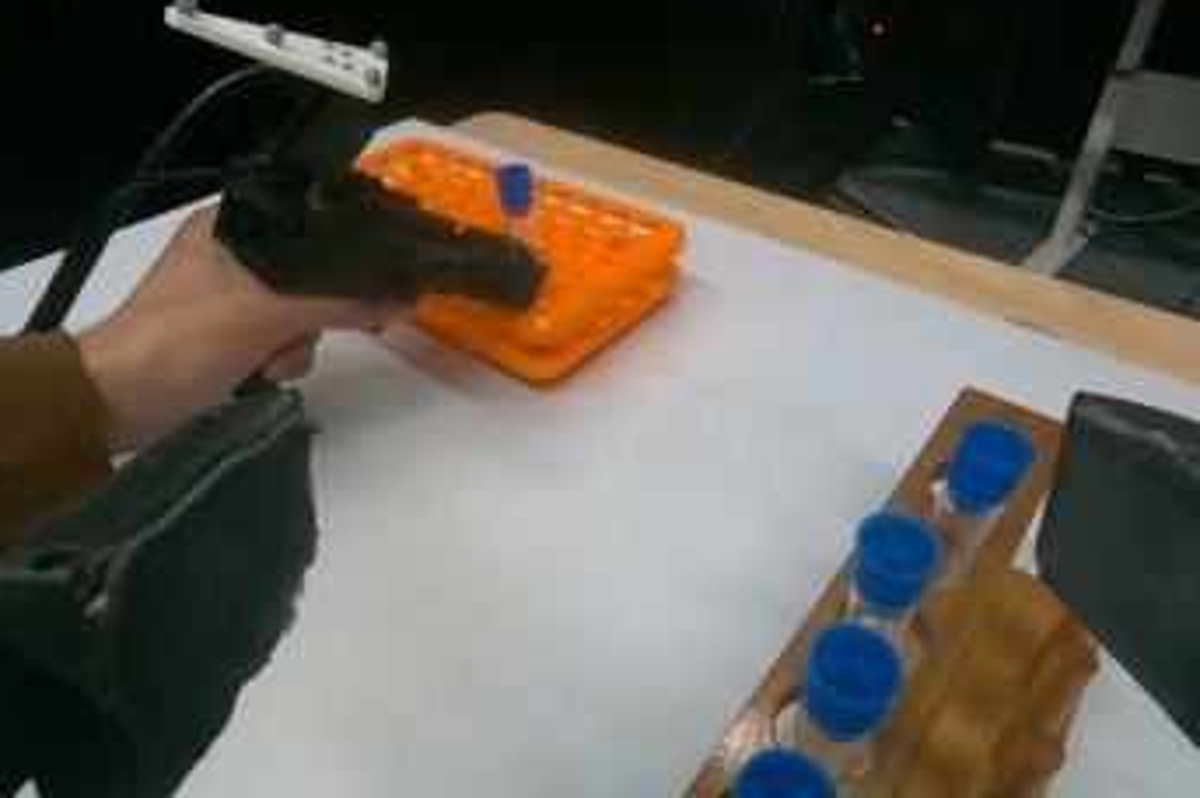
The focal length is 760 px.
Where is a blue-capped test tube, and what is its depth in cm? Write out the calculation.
Position in the image: (991, 460)
Edge pixels: (944, 488), (995, 517)
Span in pixels = √((995 - 944)² + (517 - 488)²) = 59 px
True span ≈ 1.3 cm
Depth = focal length · true span / span in pixels = 760 · 1.3 / 59 = 16.7 cm
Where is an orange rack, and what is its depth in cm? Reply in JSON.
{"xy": [610, 246], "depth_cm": 41.9}
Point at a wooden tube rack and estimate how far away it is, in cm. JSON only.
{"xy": [970, 736], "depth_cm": 23.1}
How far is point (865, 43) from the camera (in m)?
1.925
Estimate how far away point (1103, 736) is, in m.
0.244
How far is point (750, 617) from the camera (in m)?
0.285
